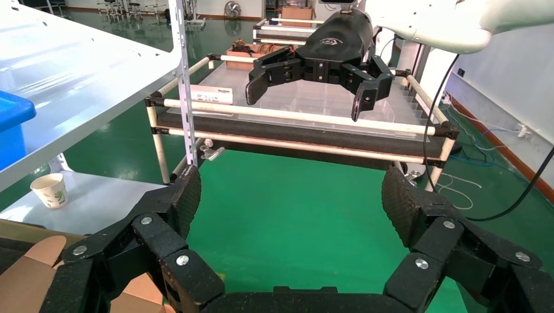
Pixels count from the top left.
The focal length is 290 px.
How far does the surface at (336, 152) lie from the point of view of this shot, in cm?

I'd estimate 96.4 centimetres.

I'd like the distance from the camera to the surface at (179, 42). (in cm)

61.5 centimetres or so.

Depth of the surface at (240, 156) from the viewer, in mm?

807 millimetres or so.

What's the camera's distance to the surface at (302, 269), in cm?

Close to 51.9 centimetres.

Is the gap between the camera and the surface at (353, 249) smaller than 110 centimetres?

Yes.

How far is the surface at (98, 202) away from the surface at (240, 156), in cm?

It's about 43.4 centimetres.

